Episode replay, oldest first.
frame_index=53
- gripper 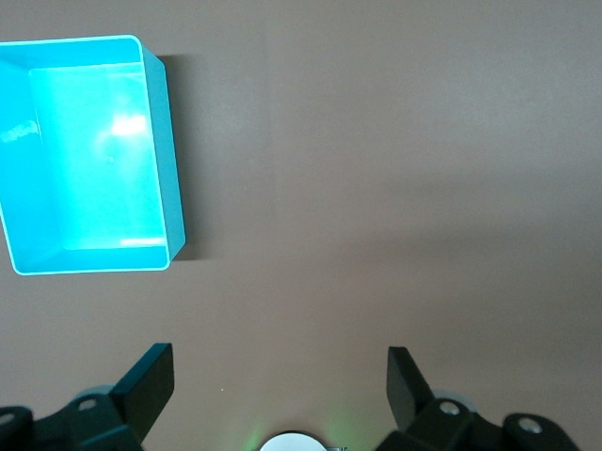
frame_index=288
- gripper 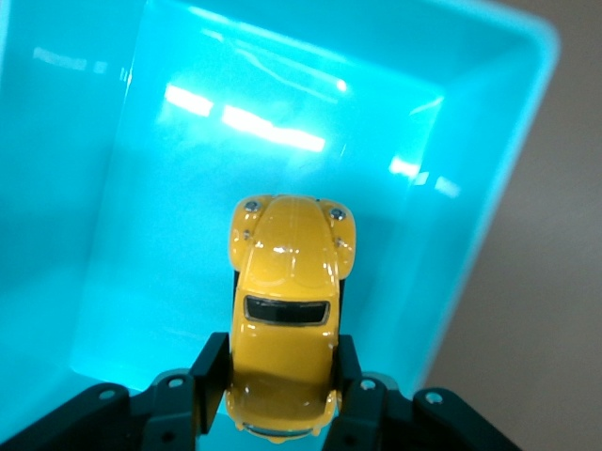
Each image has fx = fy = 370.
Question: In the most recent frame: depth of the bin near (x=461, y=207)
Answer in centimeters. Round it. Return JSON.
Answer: {"estimate_cm": 22}

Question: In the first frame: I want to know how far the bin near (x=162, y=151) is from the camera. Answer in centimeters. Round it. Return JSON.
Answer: {"estimate_cm": 54}

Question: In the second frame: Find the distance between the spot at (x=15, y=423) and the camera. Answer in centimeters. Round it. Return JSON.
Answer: {"estimate_cm": 24}

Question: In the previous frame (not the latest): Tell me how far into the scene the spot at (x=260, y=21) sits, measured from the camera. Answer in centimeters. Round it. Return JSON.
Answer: {"estimate_cm": 55}

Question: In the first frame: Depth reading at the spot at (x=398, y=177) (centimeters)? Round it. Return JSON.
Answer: {"estimate_cm": 60}

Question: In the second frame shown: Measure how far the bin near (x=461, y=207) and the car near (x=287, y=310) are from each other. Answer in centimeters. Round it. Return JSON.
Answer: {"estimate_cm": 14}

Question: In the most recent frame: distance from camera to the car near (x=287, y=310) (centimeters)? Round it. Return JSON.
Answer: {"estimate_cm": 13}

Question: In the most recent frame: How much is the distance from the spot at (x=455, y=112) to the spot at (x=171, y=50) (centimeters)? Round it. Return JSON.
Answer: {"estimate_cm": 20}

